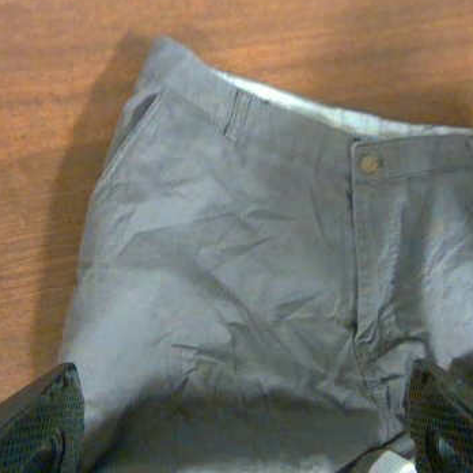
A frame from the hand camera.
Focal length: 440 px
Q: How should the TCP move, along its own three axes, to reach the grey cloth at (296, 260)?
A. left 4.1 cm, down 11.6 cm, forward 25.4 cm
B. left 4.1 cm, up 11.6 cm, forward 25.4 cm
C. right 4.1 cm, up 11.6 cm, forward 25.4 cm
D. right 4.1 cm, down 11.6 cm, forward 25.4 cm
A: D.
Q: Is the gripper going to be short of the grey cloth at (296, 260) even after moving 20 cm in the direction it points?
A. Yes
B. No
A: A.
